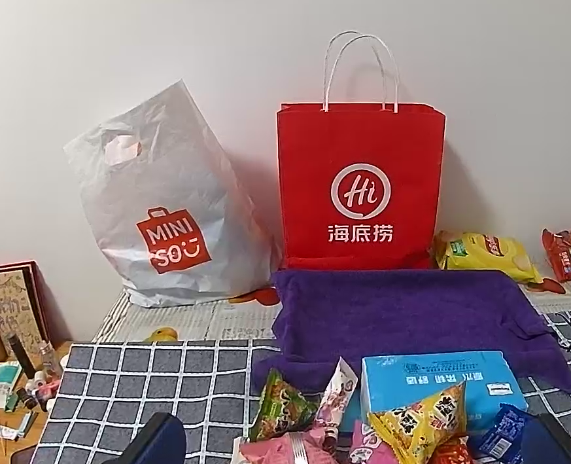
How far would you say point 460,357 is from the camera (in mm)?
367

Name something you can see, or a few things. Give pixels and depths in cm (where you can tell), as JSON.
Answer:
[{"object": "small side table", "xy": [6, 423]}, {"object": "light blue box", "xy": [439, 385]}, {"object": "red paper bag", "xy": [362, 186], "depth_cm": 56.1}, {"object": "purple towel", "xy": [401, 305], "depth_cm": 55.6}, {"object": "white plastic bag", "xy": [157, 213], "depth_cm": 53.8}]

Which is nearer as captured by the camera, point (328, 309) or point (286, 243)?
point (328, 309)

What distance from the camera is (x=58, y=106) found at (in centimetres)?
64.4

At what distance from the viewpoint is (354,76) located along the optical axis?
2.029ft

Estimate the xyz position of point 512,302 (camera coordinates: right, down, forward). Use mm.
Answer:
(321, 93, 501)

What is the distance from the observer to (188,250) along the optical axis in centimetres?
56.2

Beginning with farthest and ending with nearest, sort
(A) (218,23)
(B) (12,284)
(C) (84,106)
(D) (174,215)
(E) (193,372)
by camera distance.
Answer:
(B) (12,284), (C) (84,106), (A) (218,23), (D) (174,215), (E) (193,372)

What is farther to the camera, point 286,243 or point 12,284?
point 12,284

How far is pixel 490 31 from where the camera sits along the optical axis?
0.567 metres

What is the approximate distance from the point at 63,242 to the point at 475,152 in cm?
81.6

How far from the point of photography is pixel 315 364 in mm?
407

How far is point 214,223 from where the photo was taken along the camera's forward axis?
546 mm

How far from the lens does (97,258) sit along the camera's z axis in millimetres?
762

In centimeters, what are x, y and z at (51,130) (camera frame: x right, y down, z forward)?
(-45.1, -20.9, 66.1)

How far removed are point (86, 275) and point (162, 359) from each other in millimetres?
412

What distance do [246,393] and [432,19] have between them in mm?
623

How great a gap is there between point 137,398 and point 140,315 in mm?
185
